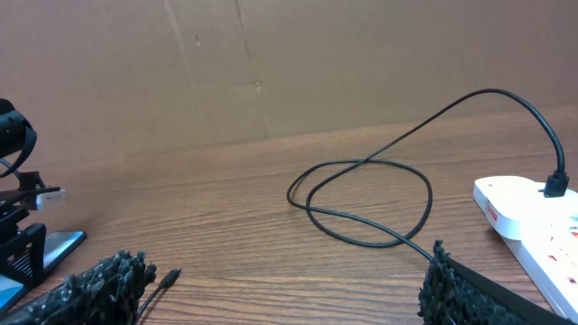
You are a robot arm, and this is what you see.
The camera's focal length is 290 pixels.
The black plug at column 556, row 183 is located 30.3 centimeters from the end effector's fingertips.
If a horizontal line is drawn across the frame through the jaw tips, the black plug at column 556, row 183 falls above it.
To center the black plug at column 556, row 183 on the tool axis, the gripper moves 24.7 centimeters right and 5.9 centimeters down.
